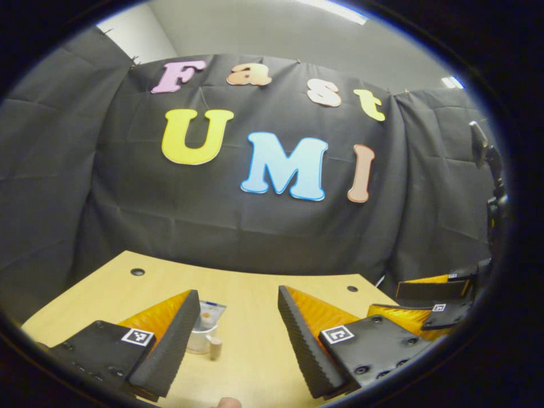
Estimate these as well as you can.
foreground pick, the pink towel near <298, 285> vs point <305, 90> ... No pink towel in this image
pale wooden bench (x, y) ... <249, 294>
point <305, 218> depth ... 848mm
